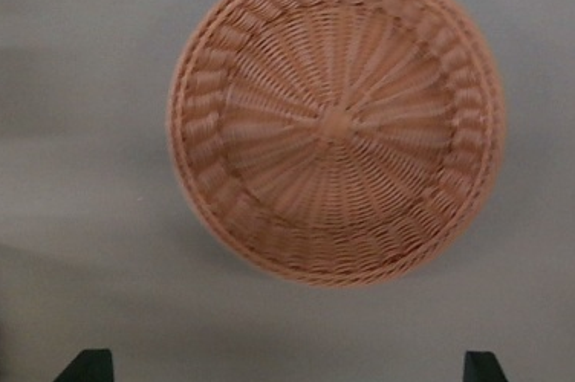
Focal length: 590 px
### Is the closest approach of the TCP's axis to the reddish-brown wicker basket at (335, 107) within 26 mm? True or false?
False.

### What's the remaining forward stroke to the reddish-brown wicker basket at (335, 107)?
Roughly 16.1 in ahead of the tips.

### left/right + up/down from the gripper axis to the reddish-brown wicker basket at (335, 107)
The gripper should go 0.5 in right and 1.7 in up.

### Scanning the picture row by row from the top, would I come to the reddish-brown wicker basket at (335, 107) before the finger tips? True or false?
True.

